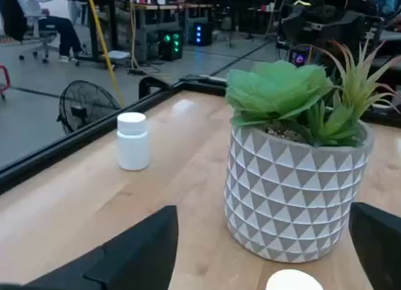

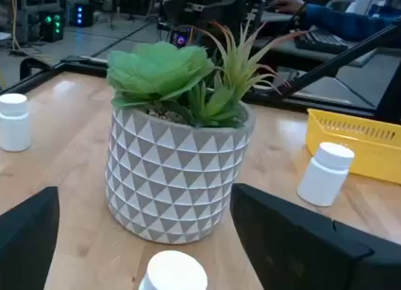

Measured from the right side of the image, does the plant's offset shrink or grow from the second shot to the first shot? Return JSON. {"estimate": "shrink"}
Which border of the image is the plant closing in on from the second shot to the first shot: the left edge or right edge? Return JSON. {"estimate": "right edge"}
